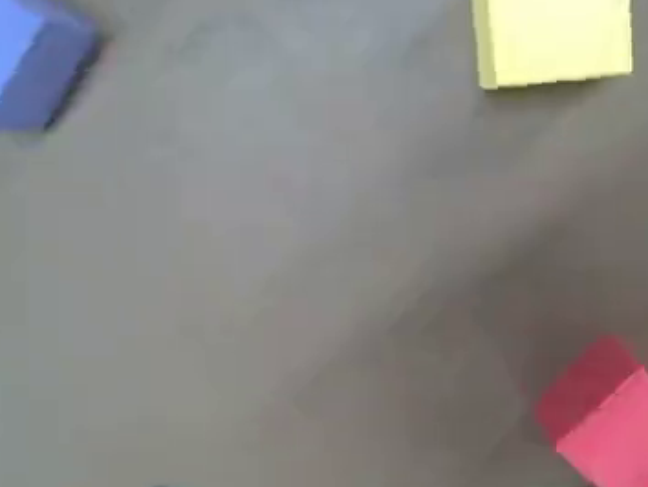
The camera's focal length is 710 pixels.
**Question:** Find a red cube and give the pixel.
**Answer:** (626, 429)

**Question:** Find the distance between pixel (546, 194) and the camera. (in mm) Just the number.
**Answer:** 373

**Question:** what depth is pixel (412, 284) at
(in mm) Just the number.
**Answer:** 389

